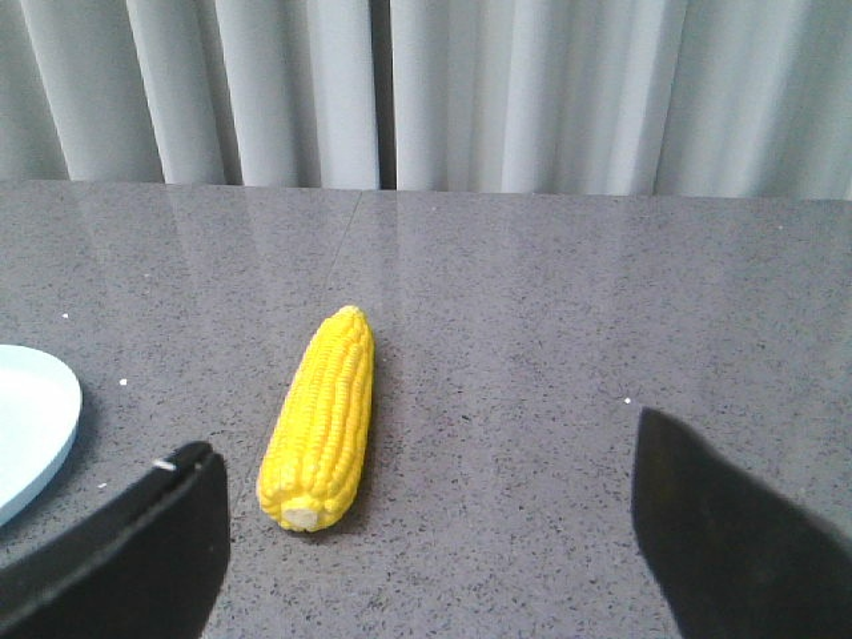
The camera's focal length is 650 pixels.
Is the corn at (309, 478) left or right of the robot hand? Left
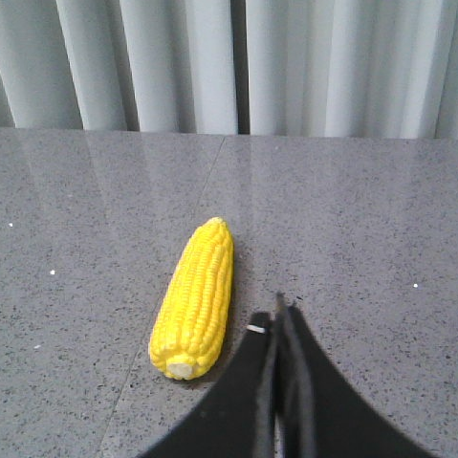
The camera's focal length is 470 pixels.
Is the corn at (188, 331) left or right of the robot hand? Left
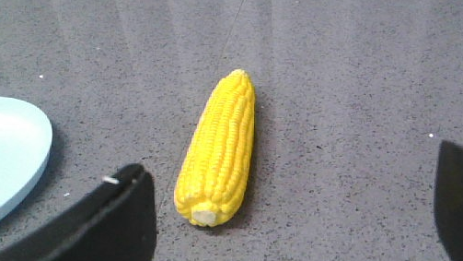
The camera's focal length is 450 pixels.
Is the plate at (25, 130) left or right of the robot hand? Left
